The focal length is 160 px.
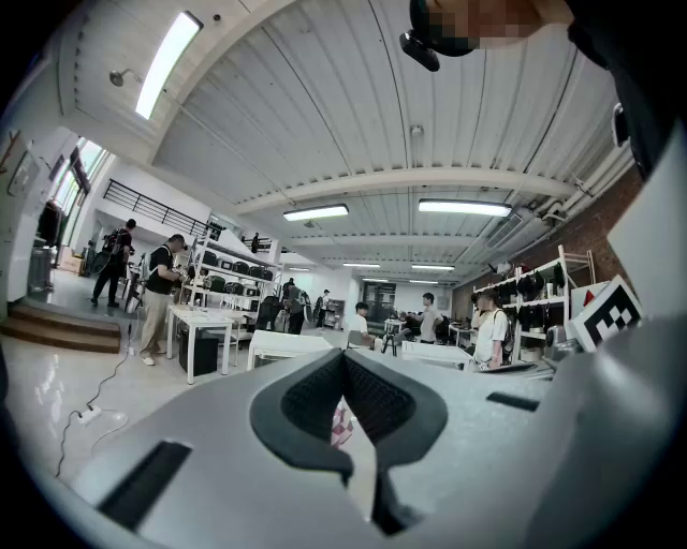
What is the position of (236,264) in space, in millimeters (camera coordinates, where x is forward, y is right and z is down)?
(2766, -1993, -134)

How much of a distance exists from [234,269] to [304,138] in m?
2.489

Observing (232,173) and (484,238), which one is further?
(484,238)

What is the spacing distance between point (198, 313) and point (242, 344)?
4.861 ft

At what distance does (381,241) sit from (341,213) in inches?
66.34

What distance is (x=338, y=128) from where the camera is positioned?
1.309 m

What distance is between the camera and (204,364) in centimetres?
147.4

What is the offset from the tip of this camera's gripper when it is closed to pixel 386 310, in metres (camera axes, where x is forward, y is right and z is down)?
(5.232, 1.565, 1.296)

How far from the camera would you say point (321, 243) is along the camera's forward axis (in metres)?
4.266

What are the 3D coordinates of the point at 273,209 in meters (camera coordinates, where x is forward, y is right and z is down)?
(3.094, -1.415, -1.290)

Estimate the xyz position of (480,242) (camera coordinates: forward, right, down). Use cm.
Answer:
(282.8, 301.0, -61.8)

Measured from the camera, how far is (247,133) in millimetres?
1349

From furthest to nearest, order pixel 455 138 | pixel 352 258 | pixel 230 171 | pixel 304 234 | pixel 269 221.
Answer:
pixel 352 258, pixel 304 234, pixel 269 221, pixel 230 171, pixel 455 138

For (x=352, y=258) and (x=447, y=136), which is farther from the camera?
(x=352, y=258)

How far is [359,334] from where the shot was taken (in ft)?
8.853

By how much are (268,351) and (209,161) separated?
2.769 meters

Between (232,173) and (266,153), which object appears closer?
(266,153)

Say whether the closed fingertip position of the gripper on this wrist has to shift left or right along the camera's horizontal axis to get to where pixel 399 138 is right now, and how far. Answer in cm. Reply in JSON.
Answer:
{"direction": "right", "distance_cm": 59.5}

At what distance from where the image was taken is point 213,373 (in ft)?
5.014

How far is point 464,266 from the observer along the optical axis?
171.64 inches

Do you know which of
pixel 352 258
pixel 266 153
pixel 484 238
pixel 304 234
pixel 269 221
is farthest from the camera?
pixel 352 258

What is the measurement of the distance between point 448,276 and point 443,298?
0.906 meters

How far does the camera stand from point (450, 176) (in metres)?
1.470

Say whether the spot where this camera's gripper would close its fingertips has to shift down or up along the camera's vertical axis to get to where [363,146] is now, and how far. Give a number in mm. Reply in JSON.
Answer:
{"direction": "up", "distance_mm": 1431}

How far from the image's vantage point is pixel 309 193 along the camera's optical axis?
2183 mm

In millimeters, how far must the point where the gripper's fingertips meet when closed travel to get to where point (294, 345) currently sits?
735

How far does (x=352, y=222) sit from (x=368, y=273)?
2.495 meters
